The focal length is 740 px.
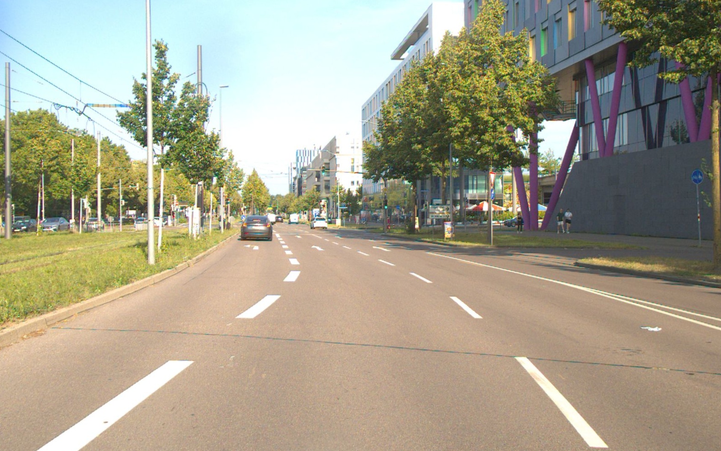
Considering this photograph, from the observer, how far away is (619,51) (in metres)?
47.3

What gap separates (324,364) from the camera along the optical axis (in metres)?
7.06

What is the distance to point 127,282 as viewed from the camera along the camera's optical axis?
13.7 meters

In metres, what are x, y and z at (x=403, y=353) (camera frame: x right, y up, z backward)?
(0.45, -1.28, -7.77)

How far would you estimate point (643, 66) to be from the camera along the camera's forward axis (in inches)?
815

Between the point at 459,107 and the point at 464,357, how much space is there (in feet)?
102

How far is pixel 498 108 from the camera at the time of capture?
36.8 meters

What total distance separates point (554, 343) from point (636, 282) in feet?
27.8

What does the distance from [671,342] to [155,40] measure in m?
18.9

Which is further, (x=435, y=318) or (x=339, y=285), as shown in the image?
(x=339, y=285)

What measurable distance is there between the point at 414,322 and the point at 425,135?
3839 centimetres

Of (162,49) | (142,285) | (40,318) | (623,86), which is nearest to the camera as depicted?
(40,318)

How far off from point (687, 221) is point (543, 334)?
3437 centimetres

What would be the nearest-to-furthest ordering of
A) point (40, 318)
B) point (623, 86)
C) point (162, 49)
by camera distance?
point (40, 318)
point (162, 49)
point (623, 86)

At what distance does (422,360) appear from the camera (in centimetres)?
744

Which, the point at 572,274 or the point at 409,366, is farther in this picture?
the point at 572,274

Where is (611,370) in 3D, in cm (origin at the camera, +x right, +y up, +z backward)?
(239, -132, -710)

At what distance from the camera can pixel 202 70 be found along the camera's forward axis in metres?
40.9

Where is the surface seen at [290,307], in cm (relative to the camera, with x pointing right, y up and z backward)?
(-107, -120, -1122)

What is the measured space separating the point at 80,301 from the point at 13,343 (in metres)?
3.00

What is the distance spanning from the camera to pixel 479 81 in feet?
118

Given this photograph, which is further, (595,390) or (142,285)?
(142,285)

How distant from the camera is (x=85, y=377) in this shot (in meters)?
6.50
